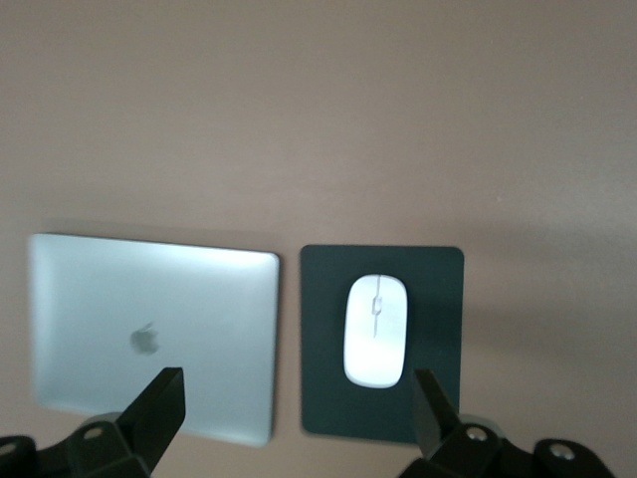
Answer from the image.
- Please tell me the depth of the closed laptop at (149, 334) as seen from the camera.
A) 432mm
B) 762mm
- A
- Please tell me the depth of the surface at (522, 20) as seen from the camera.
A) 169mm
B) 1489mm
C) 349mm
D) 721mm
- C
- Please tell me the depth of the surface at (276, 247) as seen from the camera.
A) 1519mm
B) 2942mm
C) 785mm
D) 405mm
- D
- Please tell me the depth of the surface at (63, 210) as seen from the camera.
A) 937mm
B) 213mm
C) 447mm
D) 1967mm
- C
